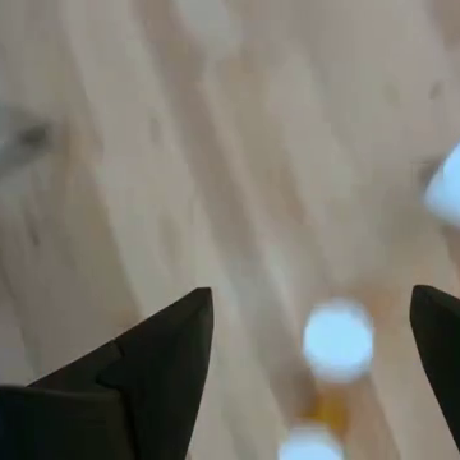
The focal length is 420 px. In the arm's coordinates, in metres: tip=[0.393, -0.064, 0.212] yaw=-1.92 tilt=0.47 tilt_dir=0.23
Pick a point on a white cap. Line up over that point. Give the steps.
White cap: pixel (339, 332)
Going straight down, the gripper lands at: (362, 269)
Error right in the picture ~ -0.011 m
Error up in the picture ~ -0.037 m
Picture right, in the arm's axes = (cos(yaw), sin(yaw)) = (cos(-1.92), sin(-1.92)) = (-0.342, -0.940)
Picture up, in the arm's axes = (-sin(yaw), cos(yaw)) = (0.940, -0.342)
Move = error right * picture right + error up * picture up = -0.011 * (-0.342, -0.940) + (-0.037) * (0.940, -0.342) = (-0.031, 0.023) m
Goal = tip + move = (0.393, -0.064) + (-0.031, 0.023) = (0.362, -0.041) m
Distance to move = sqrt((-0.031)**2 + 0.023**2) = 0.039 m
Lined up to begin with (within 0.02 m)? 0.039 >= 0.02, so no
